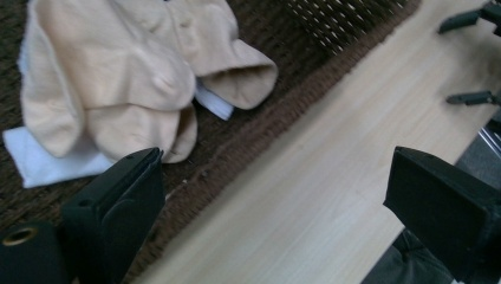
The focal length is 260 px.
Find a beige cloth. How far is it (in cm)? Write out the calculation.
Location: (124, 76)
Edge pixels: (23, 81), (275, 81)
Size in pixels = 275 - 23 = 252 px
Physical size ≈ 19.5 cm
Distance from the camera = focal length * physical size / size in pixels = 260 * 19.5 / 252 = 20.1 cm
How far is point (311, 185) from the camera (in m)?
0.272
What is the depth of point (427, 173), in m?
0.075
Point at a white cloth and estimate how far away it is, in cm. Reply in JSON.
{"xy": [41, 162], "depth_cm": 20.1}
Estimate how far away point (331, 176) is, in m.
0.279
